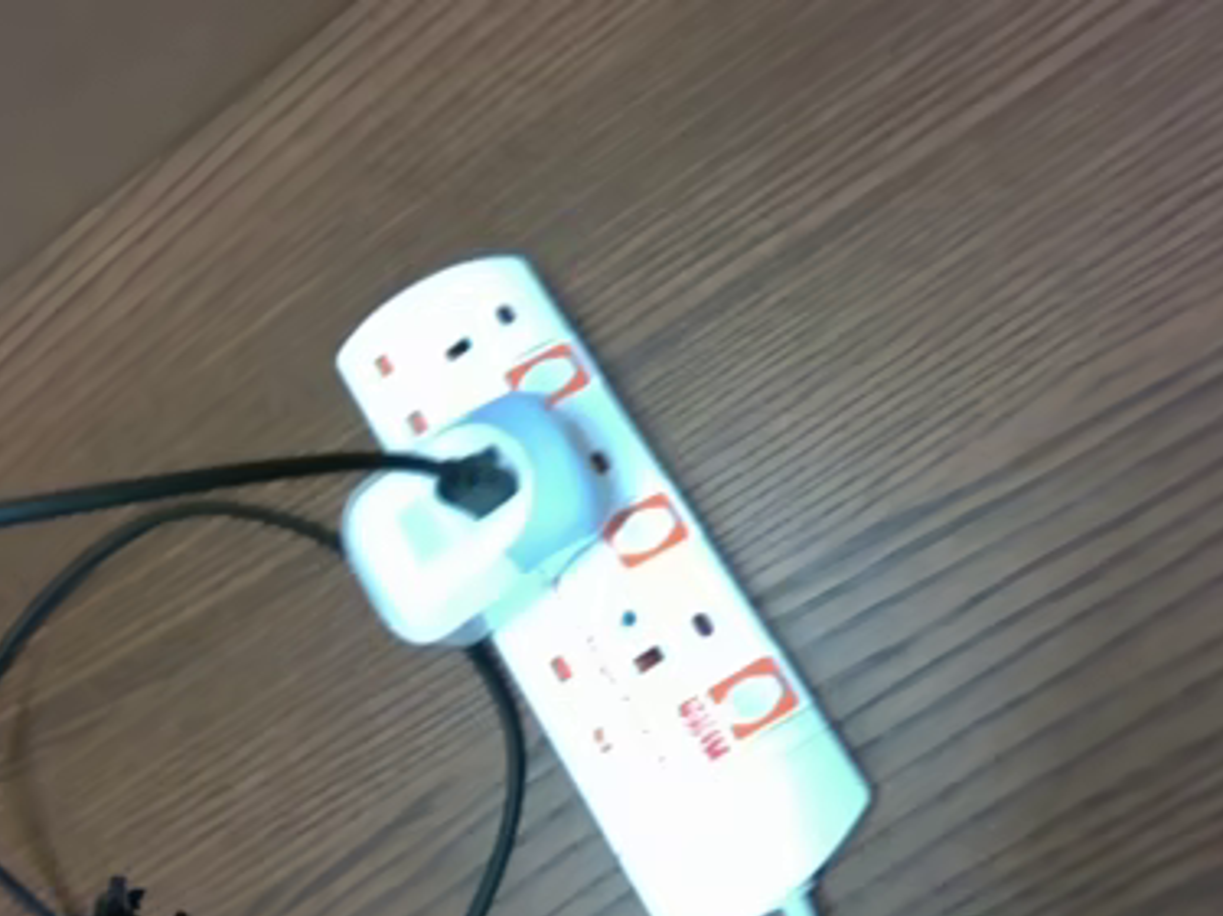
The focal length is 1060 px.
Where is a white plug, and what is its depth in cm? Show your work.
Position in the image: (451, 565)
Edge pixels: (370, 597), (578, 450)
Apparent size = √((578 - 370)² + (597 - 450)²) = 255 px
Physical size ≈ 6.9 cm
Distance = focal length × physical size / apparent size = 1060 × 6.9 / 255 = 28.7 cm
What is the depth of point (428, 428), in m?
0.32
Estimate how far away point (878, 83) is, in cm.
31.8
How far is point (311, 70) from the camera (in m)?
0.38
